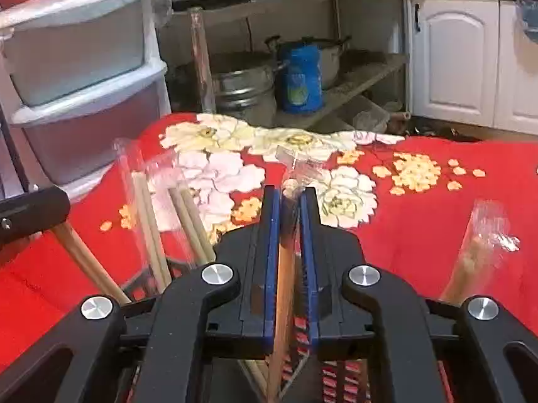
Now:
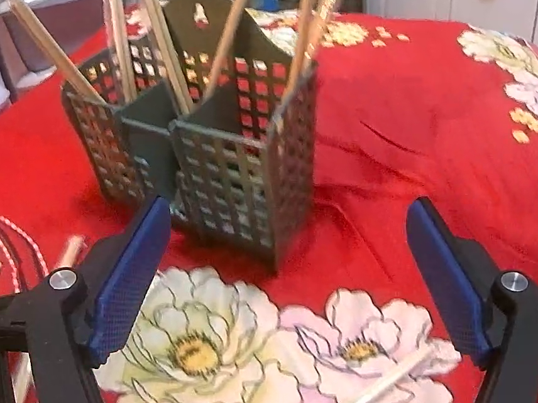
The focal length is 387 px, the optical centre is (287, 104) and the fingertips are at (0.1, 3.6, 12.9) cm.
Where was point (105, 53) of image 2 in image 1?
[142, 277]
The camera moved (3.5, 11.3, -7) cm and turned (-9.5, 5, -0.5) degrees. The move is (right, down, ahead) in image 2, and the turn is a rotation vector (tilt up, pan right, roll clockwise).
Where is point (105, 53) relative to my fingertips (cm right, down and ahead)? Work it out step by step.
Match in image 1: (142, 277)
Lens distortion: too large to triangulate
Depth by eye ≈ 28.3 cm
Right of the camera ≈ -14.6 cm
Down from the camera ≈ -4.1 cm
From the fingertips = (right, down, depth) - fingertips = (-14.6, -4.1, 28.3) - (0.1, 3.6, 12.9) = (-14.7, -7.7, 15.4) cm
Is that point where the fingertips would close? no
